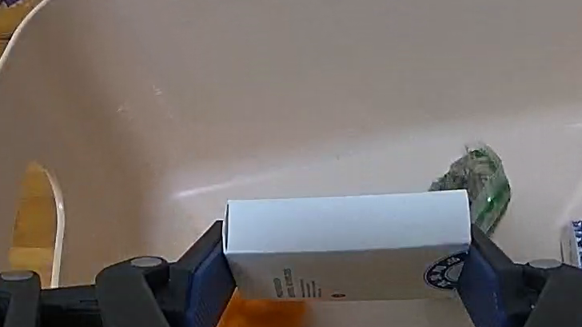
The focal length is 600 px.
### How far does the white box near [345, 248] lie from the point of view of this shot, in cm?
12.7

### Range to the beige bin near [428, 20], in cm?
25.5

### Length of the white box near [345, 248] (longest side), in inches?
2.1

